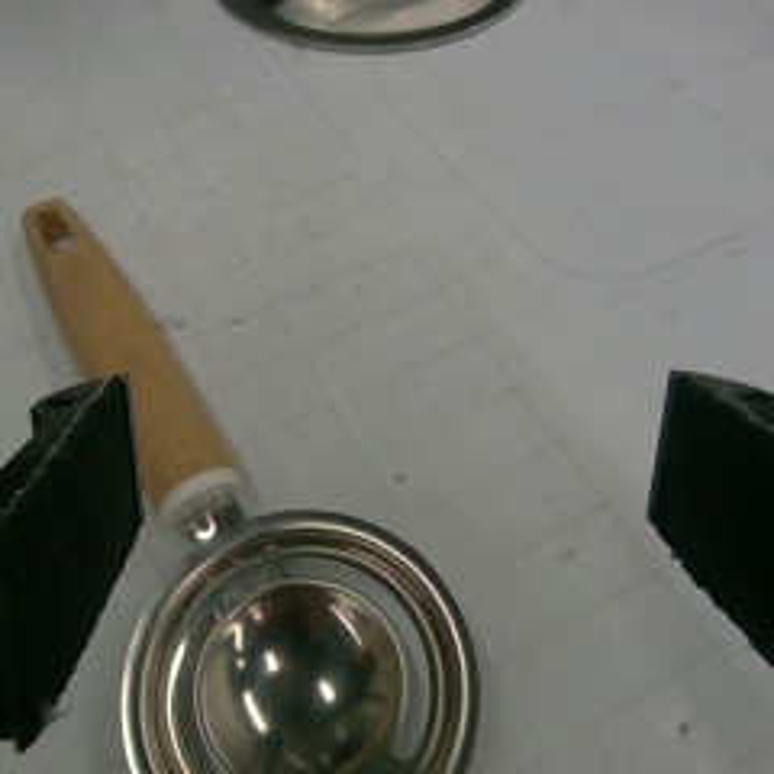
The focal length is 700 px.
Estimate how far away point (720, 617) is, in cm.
16.0
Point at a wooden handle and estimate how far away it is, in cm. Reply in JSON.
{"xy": [114, 340], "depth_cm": 18.4}
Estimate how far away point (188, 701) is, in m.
0.143
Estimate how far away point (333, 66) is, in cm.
27.7
